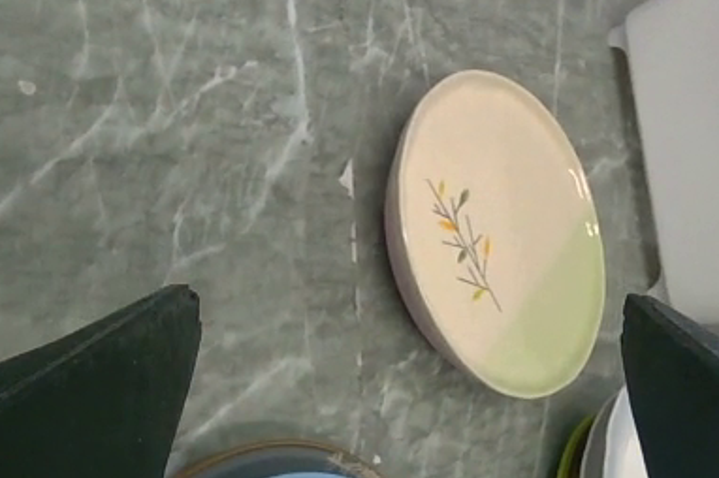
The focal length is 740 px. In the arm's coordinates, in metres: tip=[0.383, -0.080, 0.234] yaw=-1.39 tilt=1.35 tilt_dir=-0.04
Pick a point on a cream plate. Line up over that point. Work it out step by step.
Cream plate: pixel (497, 234)
Where the gripper would land: (43, 402)
Offset right in the picture ≈ 0.232 m
Offset up in the picture ≈ 0.125 m
Picture right, in the arm's axes = (cos(yaw), sin(yaw)) = (cos(-1.39), sin(-1.39)) = (0.180, -0.984)
Picture up, in the arm's axes = (-sin(yaw), cos(yaw)) = (0.984, 0.180)
Move = offset right * picture right + offset up * picture up = 0.232 * (0.180, -0.984) + 0.125 * (0.984, 0.180) = (0.165, -0.206) m
Target = tip + move = (0.383, -0.080) + (0.165, -0.206) = (0.548, -0.286) m
Length of the move = sqrt(0.165^2 + (-0.206)^2) = 0.264 m
Lined up to begin with (within 0.02 m)? 0.264 >= 0.02, so no
